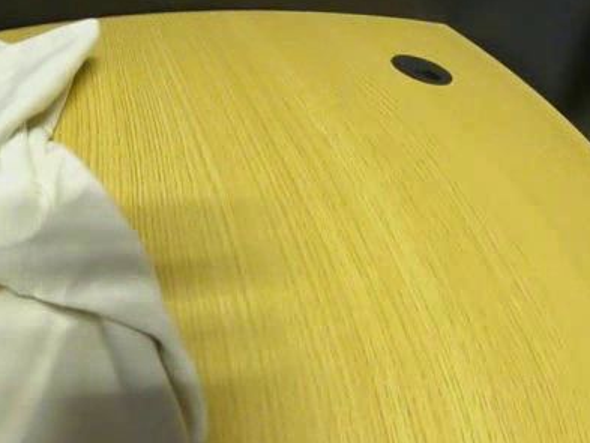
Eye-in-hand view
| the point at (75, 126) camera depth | 11 in |
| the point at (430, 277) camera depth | 9 in |
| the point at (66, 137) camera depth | 11 in |
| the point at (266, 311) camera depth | 8 in |
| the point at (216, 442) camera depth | 6 in |
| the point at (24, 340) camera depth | 6 in |
